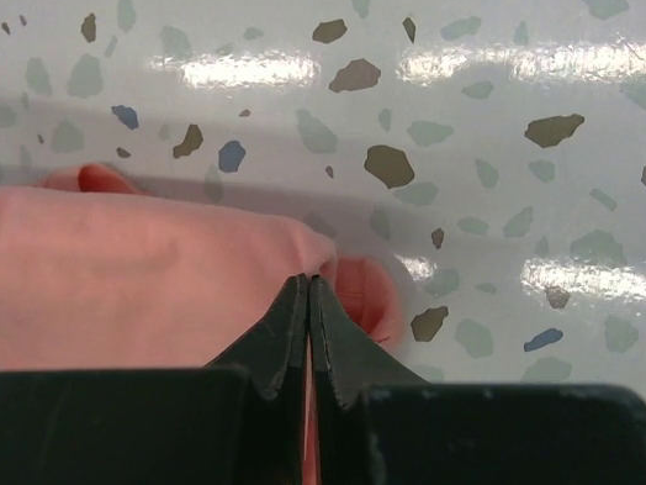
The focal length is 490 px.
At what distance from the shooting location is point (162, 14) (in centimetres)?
20.7

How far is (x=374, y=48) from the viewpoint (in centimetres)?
18.7

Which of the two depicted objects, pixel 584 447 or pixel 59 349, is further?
pixel 59 349

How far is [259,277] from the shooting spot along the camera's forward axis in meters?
0.162

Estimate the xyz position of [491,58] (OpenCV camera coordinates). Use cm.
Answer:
(6.2, -6.8, 17.7)

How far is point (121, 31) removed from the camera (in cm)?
21.5

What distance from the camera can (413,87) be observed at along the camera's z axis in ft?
0.615

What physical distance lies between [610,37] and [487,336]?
0.398 ft

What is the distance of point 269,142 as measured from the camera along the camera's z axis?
8.26 inches

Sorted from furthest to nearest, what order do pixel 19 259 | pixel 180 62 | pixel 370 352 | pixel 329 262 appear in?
pixel 180 62
pixel 19 259
pixel 329 262
pixel 370 352

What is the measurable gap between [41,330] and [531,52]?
0.216 metres

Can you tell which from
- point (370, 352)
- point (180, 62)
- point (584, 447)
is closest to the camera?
point (584, 447)

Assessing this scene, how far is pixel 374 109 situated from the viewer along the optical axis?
0.194 meters

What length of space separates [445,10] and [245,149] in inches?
3.87

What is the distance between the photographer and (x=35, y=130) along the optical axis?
0.243 m

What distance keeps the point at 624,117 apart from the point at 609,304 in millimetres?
71

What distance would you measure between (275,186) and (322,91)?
0.151 feet

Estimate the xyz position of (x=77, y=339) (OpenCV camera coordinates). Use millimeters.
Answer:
(-99, 39, 194)

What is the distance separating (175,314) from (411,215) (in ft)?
0.332

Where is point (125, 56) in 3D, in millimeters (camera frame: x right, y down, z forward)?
(-91, -85, 217)

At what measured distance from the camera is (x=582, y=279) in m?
0.190

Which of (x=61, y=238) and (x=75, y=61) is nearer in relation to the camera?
(x=61, y=238)

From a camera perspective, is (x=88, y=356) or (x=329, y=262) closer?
(x=329, y=262)
